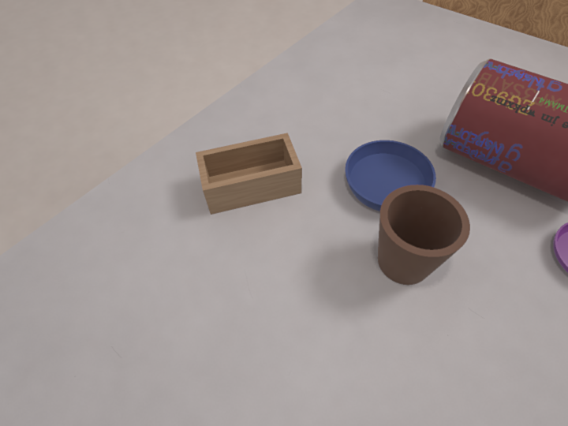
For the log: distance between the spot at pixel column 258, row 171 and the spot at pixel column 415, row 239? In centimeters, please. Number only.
13

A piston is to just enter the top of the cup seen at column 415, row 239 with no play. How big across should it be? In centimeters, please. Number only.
4

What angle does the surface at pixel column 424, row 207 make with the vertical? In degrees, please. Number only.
8

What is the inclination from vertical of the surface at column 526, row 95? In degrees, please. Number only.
68

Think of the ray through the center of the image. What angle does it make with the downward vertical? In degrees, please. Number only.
35

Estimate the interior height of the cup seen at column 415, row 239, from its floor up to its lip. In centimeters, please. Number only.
5

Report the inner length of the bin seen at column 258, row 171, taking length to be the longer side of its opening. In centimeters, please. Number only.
6

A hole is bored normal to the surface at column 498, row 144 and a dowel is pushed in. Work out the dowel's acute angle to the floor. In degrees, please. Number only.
9

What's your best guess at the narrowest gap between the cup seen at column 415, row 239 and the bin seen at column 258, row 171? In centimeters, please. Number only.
7

